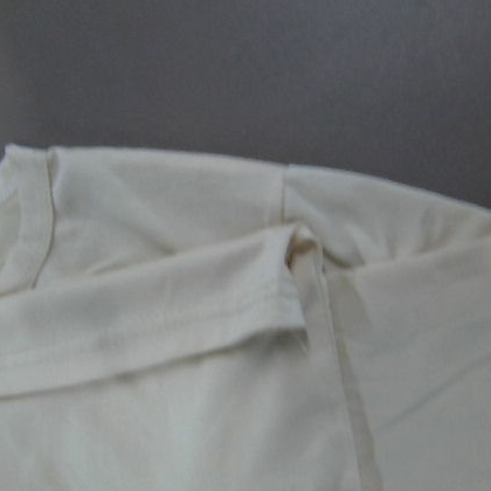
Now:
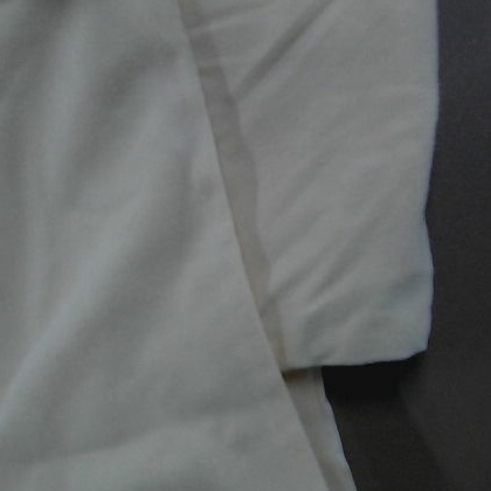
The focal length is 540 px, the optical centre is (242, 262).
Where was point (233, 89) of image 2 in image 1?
[373, 434]
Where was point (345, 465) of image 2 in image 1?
out of view
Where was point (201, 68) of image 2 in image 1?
[353, 417]
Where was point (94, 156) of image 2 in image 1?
[279, 461]
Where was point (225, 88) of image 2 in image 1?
[368, 432]
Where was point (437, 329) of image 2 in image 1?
out of view
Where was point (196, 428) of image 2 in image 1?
out of view
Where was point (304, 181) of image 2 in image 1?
out of view
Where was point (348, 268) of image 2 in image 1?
out of view
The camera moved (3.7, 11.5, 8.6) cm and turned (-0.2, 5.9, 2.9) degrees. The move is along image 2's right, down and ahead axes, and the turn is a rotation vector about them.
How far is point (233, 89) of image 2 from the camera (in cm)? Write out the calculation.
Same point in image 1: (373, 434)
Lens distortion: small
Without the rotation = (373, 434) rotated by (0.2, -5.9, -2.9) degrees = (324, 423)
Shift in y = 423 - 89 = 334 px
Pixels from centre = 423 - 262 = 161 px
Depth = (focal length * move down - pixels from centre * move ahead) / shift = (540 * 11.5 - 161 * 8.6) / 334 = (6210 - 1384.6) / 334 = 4825.4 / 334 = 14.4 cm
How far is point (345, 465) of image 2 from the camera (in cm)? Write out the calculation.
Same point in image 1: out of view, so can't triangulate
Estimated depth: about 14.5 cm
